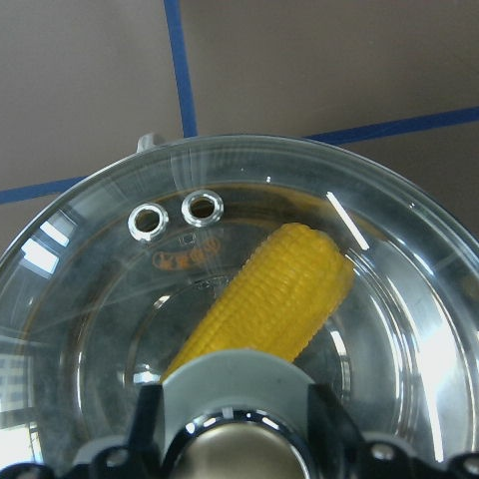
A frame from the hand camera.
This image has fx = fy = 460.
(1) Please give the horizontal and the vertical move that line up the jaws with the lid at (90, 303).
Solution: left: 0.071 metres, then up: 0.018 metres
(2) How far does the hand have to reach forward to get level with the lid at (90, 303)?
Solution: 0.083 metres
